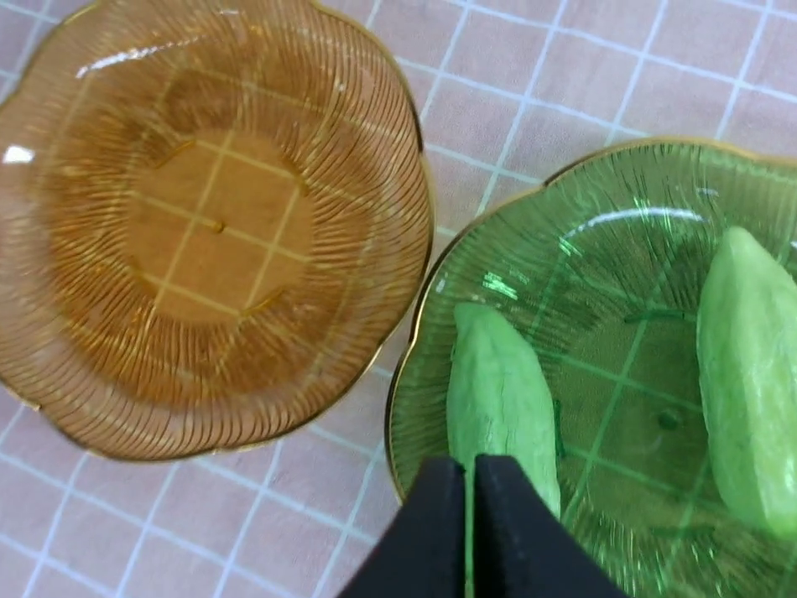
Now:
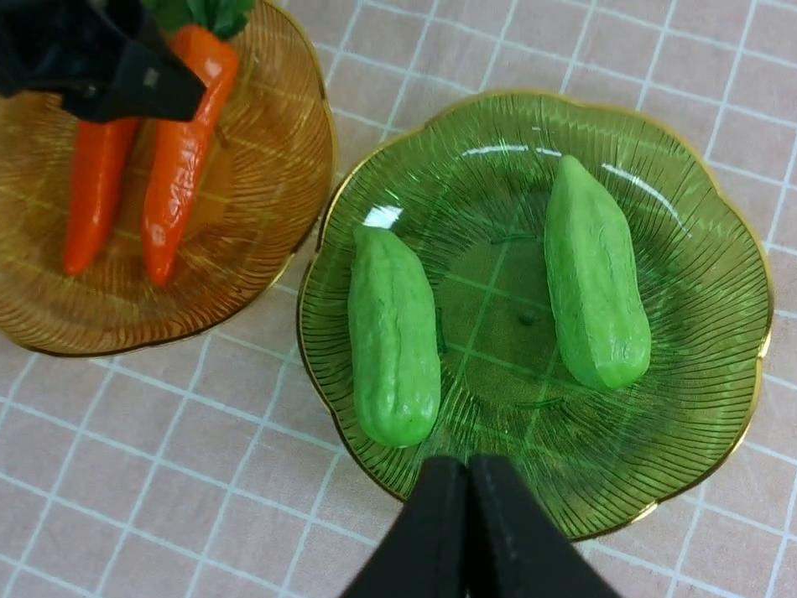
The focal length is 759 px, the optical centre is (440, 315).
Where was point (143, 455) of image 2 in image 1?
[214, 557]
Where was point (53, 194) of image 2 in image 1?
[112, 245]
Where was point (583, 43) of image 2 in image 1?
[754, 58]
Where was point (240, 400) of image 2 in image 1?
[321, 504]
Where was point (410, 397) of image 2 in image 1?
hidden
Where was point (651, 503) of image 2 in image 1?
out of view
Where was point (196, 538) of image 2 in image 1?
out of view
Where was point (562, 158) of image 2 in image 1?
[727, 229]
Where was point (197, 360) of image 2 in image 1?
[273, 450]
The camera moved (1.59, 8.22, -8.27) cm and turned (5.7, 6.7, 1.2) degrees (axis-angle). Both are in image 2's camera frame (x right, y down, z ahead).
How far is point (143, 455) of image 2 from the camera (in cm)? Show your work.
In image 1: (214, 557)
Lens distortion: small
Corrected for the turn = (214, 557) rotated by (-5.7, -6.7, -1.2) degrees = (109, 662)
Shift in y = 662 - 455 = 207 px
Pixels from centre = 662 - 315 = 347 px
Depth = (focal length * move down - pixels from centre * move ahead) / shift = (759 * 8.22 - 347 * (-8.27)) / 207 = (6238.98 - (-2869.69)) / 207 = 9108.67 / 207 = 44.0 cm
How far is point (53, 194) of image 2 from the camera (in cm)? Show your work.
In image 1: (112, 245)
Lens distortion: small
Corrected for the turn = (112, 245) rotated by (-5.7, -6.7, -1.2) degrees = (1, 327)
Shift in y = 327 - 194 = 133 px
Pixels from centre = 327 - 315 = 12 px
Depth = (focal length * move down - pixels from centre * move ahead) / shift = (759 * 8.22 - 12 * (-8.27)) / 133 = (6238.98 - (-99.24)) / 133 = 6338.22 / 133 = 47.7 cm
